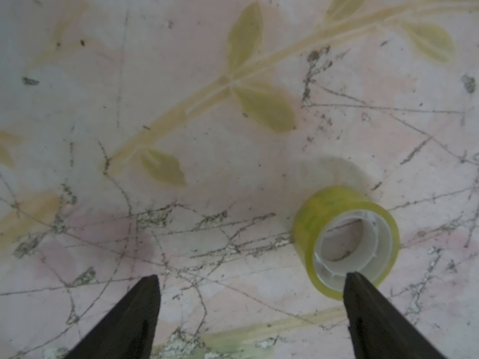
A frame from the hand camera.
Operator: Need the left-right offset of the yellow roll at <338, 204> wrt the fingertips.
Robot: right by 3.6cm
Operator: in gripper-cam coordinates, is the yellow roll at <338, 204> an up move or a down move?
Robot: up
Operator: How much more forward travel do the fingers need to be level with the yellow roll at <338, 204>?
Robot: 2.0cm
